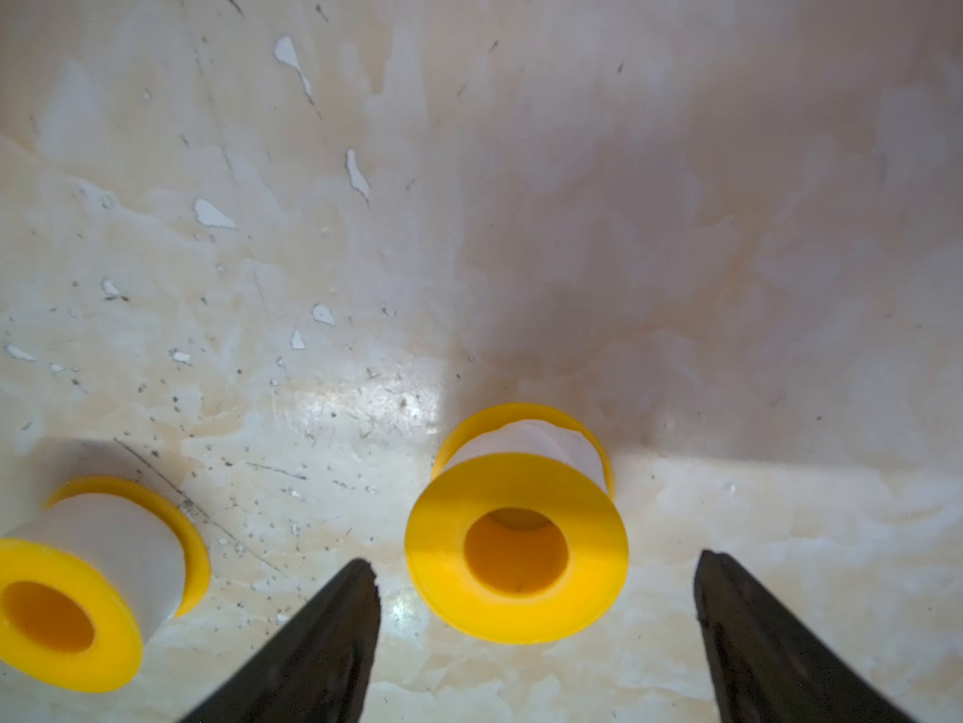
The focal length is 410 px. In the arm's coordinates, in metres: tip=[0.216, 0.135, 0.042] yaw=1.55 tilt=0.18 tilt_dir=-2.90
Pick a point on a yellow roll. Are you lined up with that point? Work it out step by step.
Yellow roll: pixel (517, 540)
Spot straight below the gripper: (547, 485)
Offset right in the image ~ -0.008 m
Offset up in the image ~ -0.008 m
Image right, in the arm's axes = (cos(yaw), sin(yaw)) = (cos(1.55), sin(1.55)) = (0.021, 1.000)
Image up, in the arm's axes = (-sin(yaw), cos(yaw)) = (-1.000, 0.021)
Move = offset right * image right + offset up * image up = -0.008 * (0.021, 1.000) + (-0.008) * (-1.000, 0.021) = (0.008, -0.008) m
New position = tip + move = (0.216, 0.135) + (0.008, -0.008) = (0.224, 0.127) m
Distance to move = sqrt(0.008**2 + (-0.008)**2) = 0.011 m
Lined up (within 0.02 m)? 0.011 < 0.02, so yes
